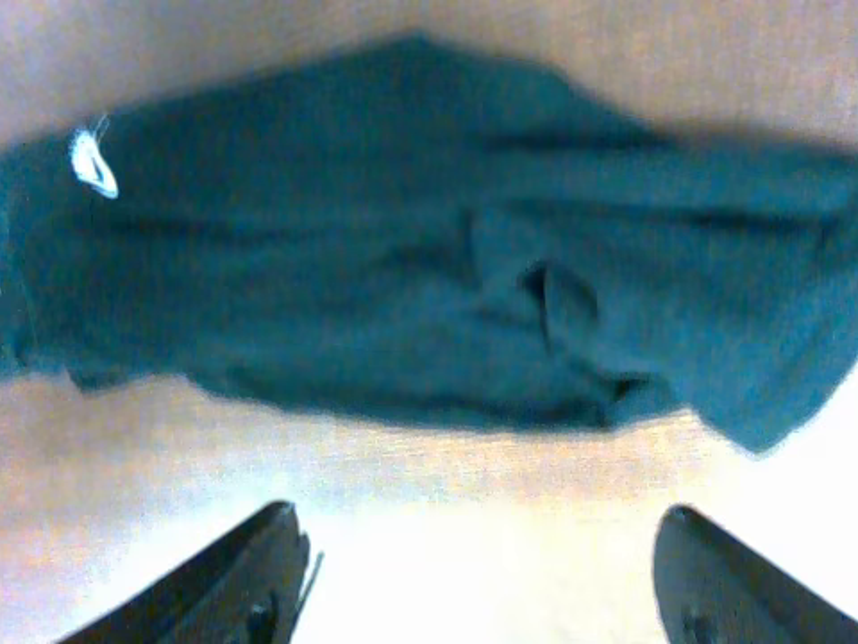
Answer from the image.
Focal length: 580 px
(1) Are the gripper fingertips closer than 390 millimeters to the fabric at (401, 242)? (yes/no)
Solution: Yes
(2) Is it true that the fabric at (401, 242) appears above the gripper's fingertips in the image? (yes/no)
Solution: Yes
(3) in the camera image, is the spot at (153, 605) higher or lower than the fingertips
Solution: Lower
